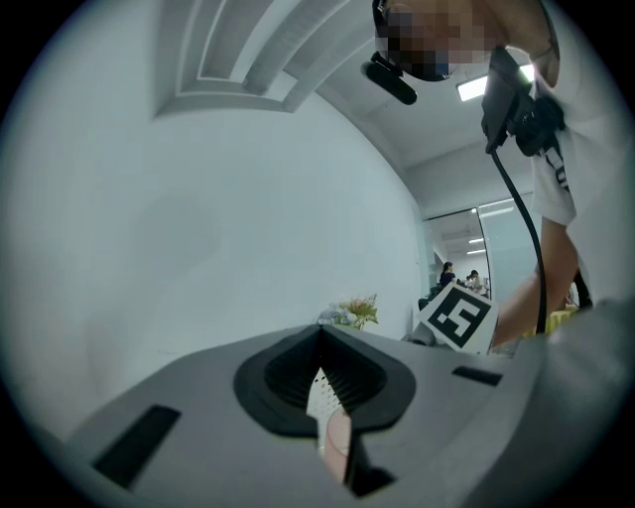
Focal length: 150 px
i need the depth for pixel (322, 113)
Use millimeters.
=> 784
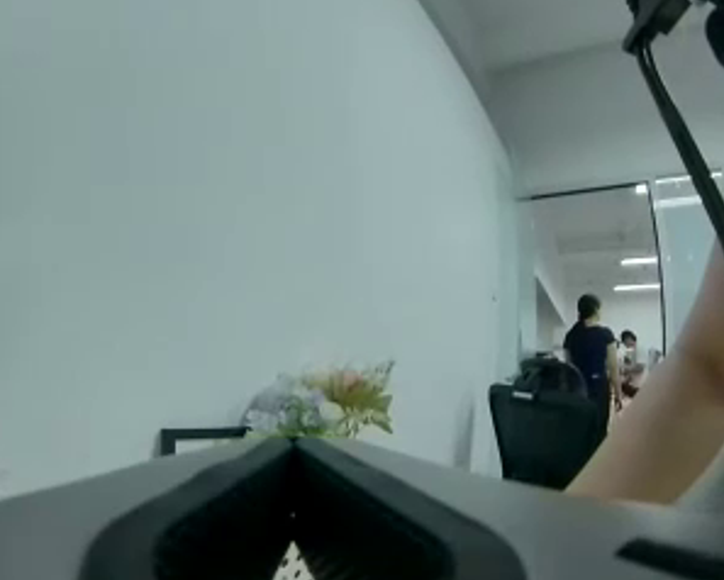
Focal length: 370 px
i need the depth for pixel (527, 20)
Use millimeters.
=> 1835
